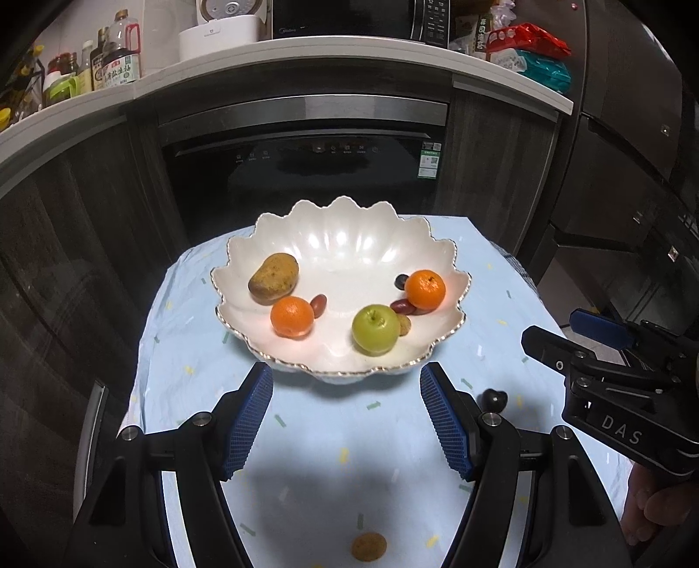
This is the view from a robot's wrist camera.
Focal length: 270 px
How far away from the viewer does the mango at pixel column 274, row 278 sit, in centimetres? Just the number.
30.2
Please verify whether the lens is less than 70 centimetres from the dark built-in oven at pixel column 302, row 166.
yes
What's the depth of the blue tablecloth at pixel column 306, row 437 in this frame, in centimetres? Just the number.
21.7
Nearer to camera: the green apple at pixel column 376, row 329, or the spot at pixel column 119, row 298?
green apple at pixel column 376, row 329
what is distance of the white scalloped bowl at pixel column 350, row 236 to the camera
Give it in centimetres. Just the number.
38.8
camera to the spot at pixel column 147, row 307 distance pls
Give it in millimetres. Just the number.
445
